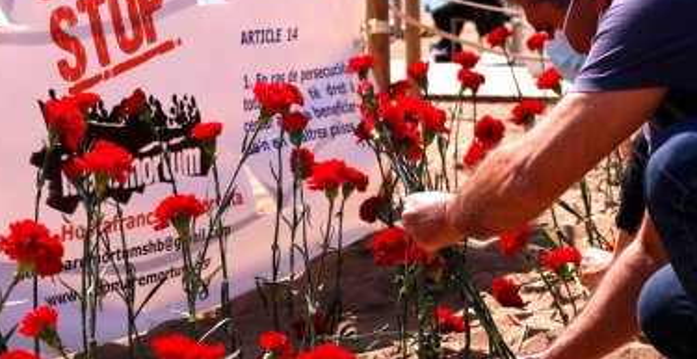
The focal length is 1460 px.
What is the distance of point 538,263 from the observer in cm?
423

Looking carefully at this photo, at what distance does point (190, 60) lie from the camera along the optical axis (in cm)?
416

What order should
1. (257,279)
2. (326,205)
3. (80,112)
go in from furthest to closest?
(326,205) > (257,279) > (80,112)

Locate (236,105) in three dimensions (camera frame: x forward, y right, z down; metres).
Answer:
(4.33, -0.33, -0.22)

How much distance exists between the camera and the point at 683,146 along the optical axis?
2.44 m

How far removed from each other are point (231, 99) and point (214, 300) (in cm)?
59

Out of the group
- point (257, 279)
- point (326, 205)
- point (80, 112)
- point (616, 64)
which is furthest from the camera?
point (326, 205)

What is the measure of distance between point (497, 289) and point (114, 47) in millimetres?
1266

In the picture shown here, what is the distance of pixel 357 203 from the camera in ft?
16.6

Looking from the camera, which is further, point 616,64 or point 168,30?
point 168,30

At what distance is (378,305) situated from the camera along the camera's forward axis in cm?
422

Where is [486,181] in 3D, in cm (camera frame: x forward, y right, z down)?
(252, 24, 0)

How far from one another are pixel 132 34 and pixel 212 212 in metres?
0.58

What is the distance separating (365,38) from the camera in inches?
199

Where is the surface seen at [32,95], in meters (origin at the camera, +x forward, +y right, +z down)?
(3.68, -0.80, -0.21)

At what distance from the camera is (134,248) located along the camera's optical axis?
4.00 metres

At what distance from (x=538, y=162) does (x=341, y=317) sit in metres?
1.57

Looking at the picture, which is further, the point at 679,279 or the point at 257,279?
the point at 257,279

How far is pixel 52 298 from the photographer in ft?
12.3

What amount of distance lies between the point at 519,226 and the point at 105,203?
1679mm

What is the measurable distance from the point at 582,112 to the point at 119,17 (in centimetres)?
187

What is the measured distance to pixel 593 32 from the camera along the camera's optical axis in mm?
2726
